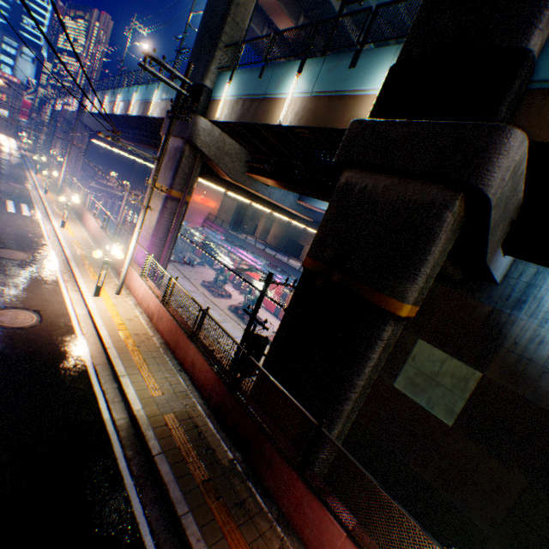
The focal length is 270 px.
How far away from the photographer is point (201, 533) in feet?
16.5

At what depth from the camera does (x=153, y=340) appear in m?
10.1

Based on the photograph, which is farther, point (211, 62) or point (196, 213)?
point (196, 213)

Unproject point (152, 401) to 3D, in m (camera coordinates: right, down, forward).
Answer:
(-3.32, 3.44, 7.46)

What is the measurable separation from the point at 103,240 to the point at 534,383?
23140 millimetres

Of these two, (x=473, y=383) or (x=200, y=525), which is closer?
(x=200, y=525)

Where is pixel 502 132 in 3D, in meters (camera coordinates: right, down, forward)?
(4.62, -2.88, 5.57)

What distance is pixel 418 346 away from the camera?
1463 cm

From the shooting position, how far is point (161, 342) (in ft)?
33.3

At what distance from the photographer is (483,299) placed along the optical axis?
1307 centimetres

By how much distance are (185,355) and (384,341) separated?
20.6 feet

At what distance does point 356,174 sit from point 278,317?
30.4m

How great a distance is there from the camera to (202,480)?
594 cm

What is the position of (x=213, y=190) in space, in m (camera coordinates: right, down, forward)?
(-11.44, -15.60, 51.19)

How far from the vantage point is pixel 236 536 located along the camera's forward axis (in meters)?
5.20

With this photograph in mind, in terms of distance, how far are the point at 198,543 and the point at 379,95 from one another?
36.0ft

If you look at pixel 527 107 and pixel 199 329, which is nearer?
pixel 527 107

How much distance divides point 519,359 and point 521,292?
2.92 meters

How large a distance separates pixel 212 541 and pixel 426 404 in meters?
12.8

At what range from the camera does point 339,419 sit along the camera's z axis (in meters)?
7.28

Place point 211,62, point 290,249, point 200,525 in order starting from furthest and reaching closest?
point 290,249
point 211,62
point 200,525

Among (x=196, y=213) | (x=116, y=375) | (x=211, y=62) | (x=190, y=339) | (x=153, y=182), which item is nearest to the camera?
(x=116, y=375)

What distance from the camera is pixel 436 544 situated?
407cm
